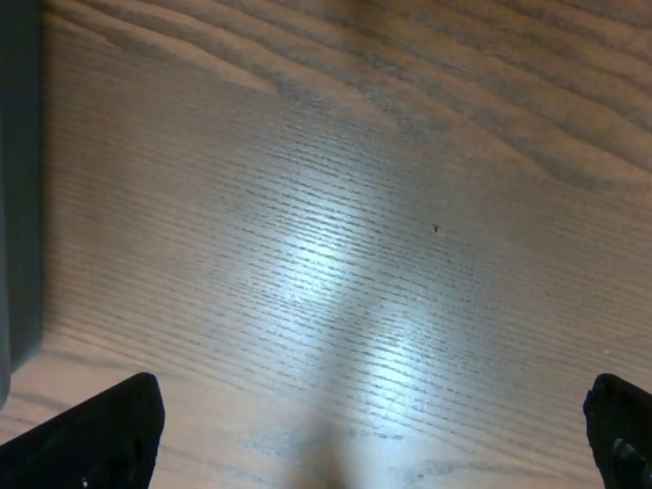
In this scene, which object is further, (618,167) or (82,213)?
(82,213)

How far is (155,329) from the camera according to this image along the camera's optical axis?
0.272 meters

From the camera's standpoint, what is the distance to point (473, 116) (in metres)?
0.197

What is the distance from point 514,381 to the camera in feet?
0.811

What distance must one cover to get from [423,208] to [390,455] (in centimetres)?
17.0

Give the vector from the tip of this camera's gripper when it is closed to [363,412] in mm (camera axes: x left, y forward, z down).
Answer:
(-15, 178, 71)

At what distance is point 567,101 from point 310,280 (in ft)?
0.504

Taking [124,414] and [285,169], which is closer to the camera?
[124,414]

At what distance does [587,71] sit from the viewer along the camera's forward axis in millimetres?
181

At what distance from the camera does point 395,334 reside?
0.812 feet

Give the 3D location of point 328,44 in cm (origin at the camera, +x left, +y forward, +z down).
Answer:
(-0.1, 19.6, -8.9)

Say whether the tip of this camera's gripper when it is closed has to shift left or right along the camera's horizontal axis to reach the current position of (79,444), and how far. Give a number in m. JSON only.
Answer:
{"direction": "left", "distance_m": 0.050}

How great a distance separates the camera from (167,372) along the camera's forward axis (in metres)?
0.284

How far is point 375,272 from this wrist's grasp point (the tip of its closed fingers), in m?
0.142

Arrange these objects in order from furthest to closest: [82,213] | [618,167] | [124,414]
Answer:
[82,213] > [618,167] > [124,414]

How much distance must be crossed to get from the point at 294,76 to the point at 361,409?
0.195 m

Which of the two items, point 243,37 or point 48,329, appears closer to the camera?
point 243,37

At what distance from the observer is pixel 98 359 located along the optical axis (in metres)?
0.288

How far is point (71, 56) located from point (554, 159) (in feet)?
0.761

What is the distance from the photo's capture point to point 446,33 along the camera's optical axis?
18.6 cm

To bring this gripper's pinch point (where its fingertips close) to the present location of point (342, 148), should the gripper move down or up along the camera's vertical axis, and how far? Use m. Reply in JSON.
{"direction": "up", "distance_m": 0.080}

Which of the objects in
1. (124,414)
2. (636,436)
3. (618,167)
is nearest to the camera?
(636,436)

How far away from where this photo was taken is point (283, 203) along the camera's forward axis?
8.99 inches

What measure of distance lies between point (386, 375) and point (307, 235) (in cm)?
9.8

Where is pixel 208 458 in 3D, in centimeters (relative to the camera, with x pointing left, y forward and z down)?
(8.0, 31.0, 14.7)

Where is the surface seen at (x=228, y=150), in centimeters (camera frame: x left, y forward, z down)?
(4.7, 22.3, -4.6)

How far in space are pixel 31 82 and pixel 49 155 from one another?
0.128 ft
